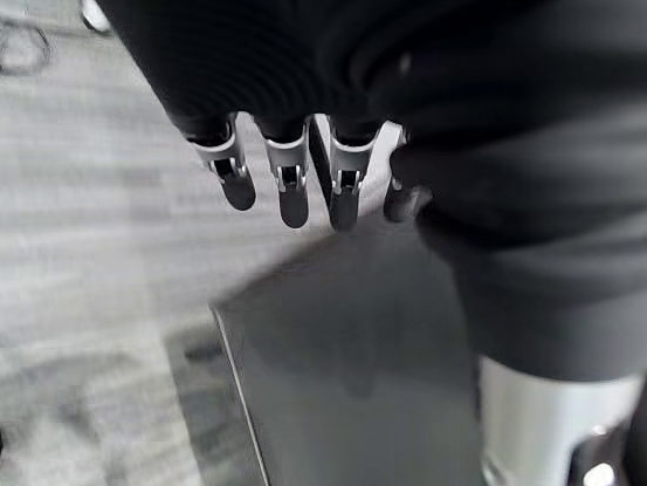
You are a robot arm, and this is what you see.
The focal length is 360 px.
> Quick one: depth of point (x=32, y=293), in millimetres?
Roughly 530 mm
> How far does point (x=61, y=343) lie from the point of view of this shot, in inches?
Roughly 20.7 in
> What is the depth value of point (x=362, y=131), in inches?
Roughly 5.3 in
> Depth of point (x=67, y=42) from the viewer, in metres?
Roughly 0.696 m
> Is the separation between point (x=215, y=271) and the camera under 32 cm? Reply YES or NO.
NO
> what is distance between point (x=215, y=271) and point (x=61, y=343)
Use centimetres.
Roughly 26.2 cm
